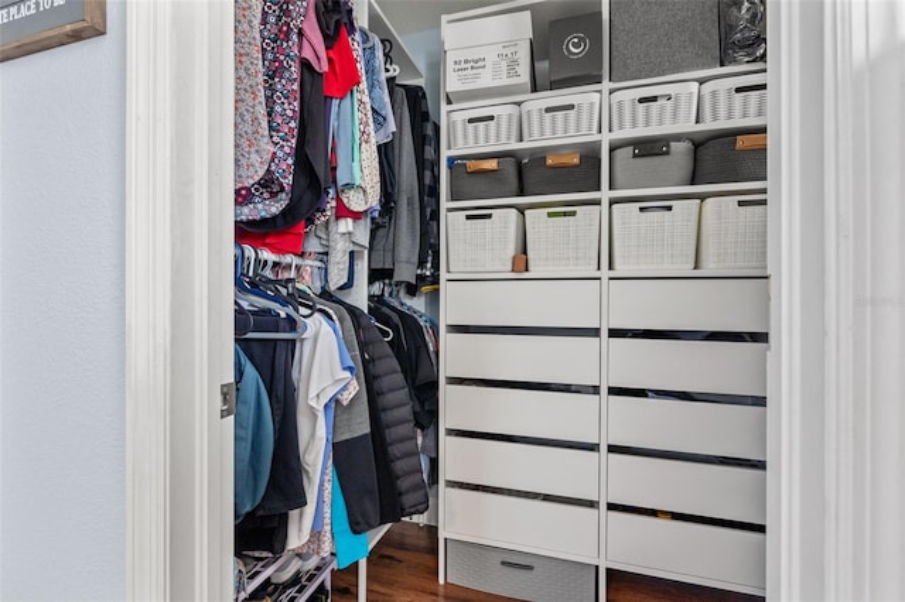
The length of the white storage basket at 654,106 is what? 0.29 m
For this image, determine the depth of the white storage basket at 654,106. 1.83 m
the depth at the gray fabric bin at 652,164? 1.83 m
